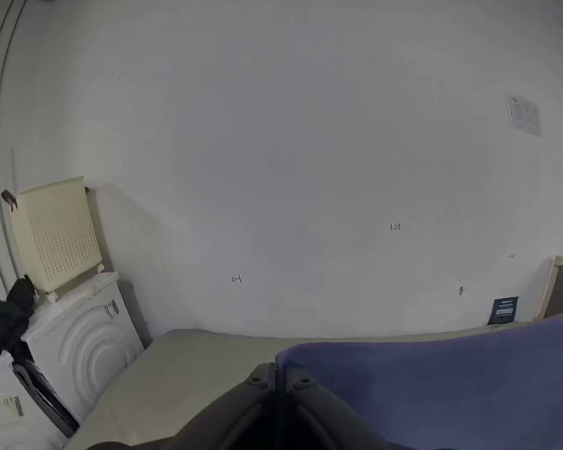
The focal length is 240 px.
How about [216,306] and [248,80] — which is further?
[216,306]

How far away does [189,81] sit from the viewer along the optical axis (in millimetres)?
822

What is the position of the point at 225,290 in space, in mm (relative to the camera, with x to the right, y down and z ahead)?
(-246, 282, 1001)

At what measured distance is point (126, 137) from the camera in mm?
919

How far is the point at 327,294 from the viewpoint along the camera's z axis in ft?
3.029

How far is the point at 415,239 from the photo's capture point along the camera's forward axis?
2.702 feet

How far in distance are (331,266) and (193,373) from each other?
67.8 cm

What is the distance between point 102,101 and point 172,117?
0.472 metres

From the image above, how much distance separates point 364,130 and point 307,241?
1.494 feet

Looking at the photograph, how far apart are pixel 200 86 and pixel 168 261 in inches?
30.09

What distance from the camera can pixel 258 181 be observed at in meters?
0.877

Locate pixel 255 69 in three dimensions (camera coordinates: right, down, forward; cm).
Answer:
(-9.3, -57.7, 78.1)

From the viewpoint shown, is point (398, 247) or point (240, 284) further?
point (240, 284)

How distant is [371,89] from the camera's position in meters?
0.738

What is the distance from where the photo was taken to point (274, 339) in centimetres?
96.7

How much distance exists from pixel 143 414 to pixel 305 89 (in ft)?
4.073

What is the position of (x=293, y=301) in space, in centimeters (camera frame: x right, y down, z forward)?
(5.0, 31.5, 95.6)

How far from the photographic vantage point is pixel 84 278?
0.883 metres

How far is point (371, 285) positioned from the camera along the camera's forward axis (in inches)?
34.91

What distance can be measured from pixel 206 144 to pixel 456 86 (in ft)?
3.237

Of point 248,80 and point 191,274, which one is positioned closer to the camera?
point 248,80
